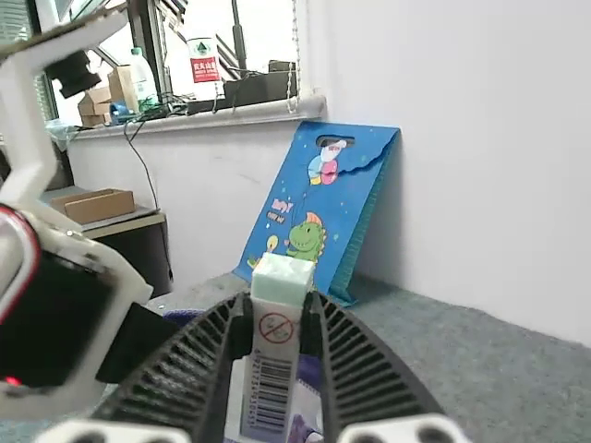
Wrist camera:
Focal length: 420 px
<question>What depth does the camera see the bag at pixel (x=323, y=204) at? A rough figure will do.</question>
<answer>Roughly 56 centimetres.</answer>
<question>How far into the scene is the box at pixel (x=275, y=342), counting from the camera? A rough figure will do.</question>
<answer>Depth: 13 centimetres.</answer>
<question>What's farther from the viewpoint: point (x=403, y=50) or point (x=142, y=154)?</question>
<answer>Probably point (x=142, y=154).</answer>
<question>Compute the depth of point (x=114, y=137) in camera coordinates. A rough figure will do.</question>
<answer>Approximately 136 centimetres.</answer>
